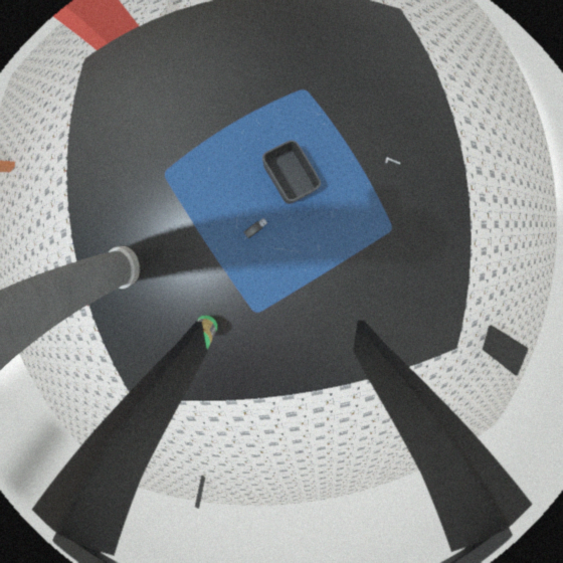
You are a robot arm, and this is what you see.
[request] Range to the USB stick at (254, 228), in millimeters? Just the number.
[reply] 378
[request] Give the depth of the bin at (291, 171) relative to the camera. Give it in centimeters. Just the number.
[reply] 35.6
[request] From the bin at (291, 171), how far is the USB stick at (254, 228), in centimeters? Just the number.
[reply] 12.4
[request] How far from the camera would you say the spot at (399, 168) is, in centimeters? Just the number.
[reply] 36.1
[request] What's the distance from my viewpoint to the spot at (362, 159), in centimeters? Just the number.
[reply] 35.7
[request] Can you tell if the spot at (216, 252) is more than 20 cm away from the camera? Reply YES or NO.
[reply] YES
